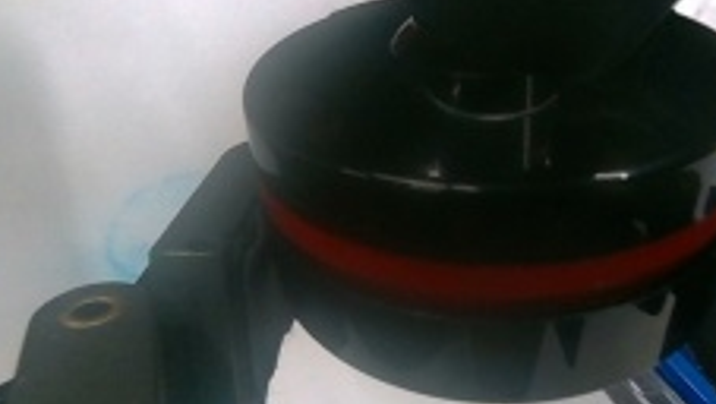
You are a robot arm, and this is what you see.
Prompt: How far is the spot at pixel column 228, row 329 from me, looking through this camera?
[A] 7 cm
[B] 14 cm
Response: A

Prompt: In this photo, does the spot at pixel column 93, row 86 lie less than 10 cm from the point the shot was taken from?
[A] Yes
[B] No
Response: B

Prompt: How far apart are the spot at pixel column 228, row 329 and the spot at pixel column 93, row 86 in real space, point to point?
[A] 22 cm
[B] 4 cm
[C] 7 cm
[D] 12 cm
Response: A

Prompt: Which lies at a shorter distance from the camera: the spot at pixel column 481, row 156 or the spot at pixel column 4, row 345?
[A] the spot at pixel column 481, row 156
[B] the spot at pixel column 4, row 345
Response: A

